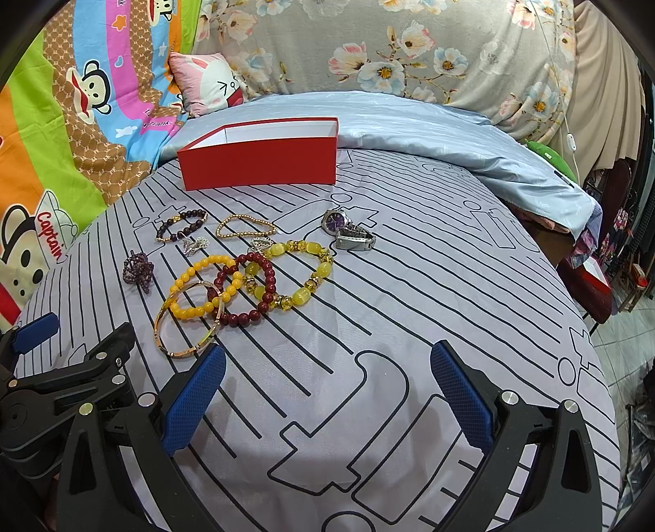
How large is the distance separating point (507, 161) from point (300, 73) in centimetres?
100.7

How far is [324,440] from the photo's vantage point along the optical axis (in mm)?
110

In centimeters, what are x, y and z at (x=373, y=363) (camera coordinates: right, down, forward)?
(2.7, 5.3, 14.4)

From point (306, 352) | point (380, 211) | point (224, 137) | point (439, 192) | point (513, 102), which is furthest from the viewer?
point (513, 102)

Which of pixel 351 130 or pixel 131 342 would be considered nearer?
pixel 131 342

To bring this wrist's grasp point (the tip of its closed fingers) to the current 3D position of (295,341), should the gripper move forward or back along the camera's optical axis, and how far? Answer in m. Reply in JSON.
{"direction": "forward", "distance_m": 0.027}

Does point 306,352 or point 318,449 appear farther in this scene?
point 306,352

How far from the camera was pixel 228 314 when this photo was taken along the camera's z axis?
6.40 inches

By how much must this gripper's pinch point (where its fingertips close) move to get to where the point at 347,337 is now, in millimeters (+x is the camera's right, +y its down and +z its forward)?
(11, 3, 28)

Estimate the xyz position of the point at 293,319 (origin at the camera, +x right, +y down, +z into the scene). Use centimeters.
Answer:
(-2.4, 3.0, 16.8)

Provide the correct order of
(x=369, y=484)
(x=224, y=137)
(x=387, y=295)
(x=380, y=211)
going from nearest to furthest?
(x=369, y=484) < (x=387, y=295) < (x=380, y=211) < (x=224, y=137)

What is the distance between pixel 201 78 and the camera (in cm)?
68.3

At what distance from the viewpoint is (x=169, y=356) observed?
14.0 centimetres

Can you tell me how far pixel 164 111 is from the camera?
0.57 m

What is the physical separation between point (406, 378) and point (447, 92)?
1.30m

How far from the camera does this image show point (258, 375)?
0.14 meters

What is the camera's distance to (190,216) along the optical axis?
267 millimetres

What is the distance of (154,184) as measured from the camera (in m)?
0.36

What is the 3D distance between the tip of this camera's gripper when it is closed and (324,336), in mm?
30

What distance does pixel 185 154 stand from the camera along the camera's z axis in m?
0.28

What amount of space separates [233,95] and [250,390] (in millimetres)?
1210

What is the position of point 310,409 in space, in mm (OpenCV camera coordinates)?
(-10, 72, 124)

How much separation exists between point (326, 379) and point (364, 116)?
676 millimetres

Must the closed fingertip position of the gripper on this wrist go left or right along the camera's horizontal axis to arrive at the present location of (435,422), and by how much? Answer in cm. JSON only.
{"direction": "right", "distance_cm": 5.7}

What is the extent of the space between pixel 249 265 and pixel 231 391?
10.3 cm

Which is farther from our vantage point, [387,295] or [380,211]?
[380,211]

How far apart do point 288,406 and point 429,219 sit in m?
0.23
